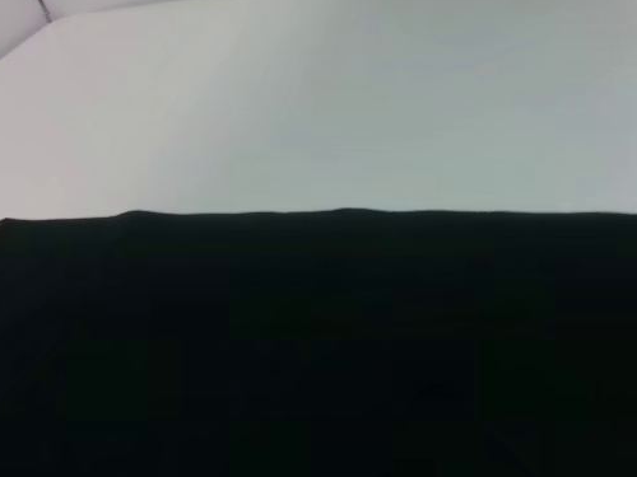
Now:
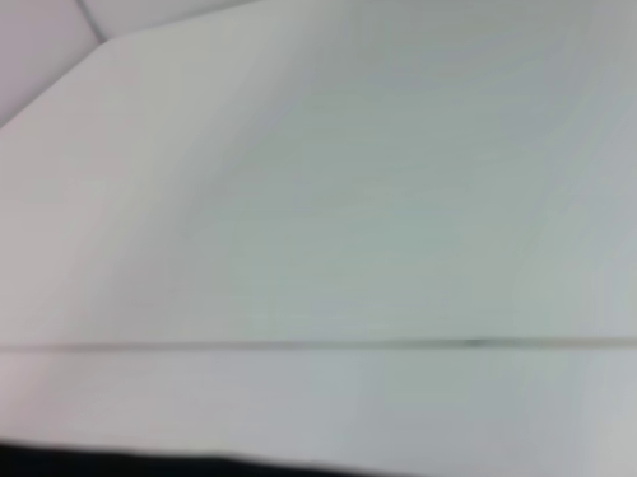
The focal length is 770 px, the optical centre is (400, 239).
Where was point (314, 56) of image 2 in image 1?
[303, 67]
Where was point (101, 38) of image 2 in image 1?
[50, 17]
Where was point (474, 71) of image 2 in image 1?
[494, 108]
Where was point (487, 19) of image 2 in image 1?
[501, 48]
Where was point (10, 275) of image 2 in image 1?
out of view
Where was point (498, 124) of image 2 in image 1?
[530, 175]
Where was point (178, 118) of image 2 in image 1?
[147, 124]
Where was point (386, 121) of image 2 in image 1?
[396, 156]
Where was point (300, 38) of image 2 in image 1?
[285, 44]
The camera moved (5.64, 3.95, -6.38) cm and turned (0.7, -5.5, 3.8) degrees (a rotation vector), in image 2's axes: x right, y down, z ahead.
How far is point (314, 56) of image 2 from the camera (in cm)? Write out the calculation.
Same point in image 1: (303, 67)
Lens distortion: small
With the camera's turn undone = (303, 67) rotated by (-0.7, 5.5, -3.8) degrees = (367, 82)
Disparity in x = 367 - 314 = 53 px
Pixels from centre = 367 - 400 = -33 px
Depth = (focal length * move right - pixels from centre * move ahead) / disparity = (770 * 5.64 - (-33) * (-6.38)) / 53 = (4342.8 - 210.54) / 53 = 4132.26 / 53 = 78.0 cm
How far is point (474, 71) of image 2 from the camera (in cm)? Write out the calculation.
Same point in image 1: (494, 108)
Lens distortion: small
With the camera's turn undone = (494, 108) rotated by (-0.7, 5.5, -3.8) degrees = (561, 107)
Disparity in x = 561 - 474 = 87 px
Pixels from centre = 561 - 400 = 161 px
Depth = (focal length * move right - pixels from centre * move ahead) / disparity = (770 * 5.64 - 161 * (-6.38)) / 87 = (4342.8 - (-1027.18)) / 87 = 5369.98 / 87 = 61.7 cm
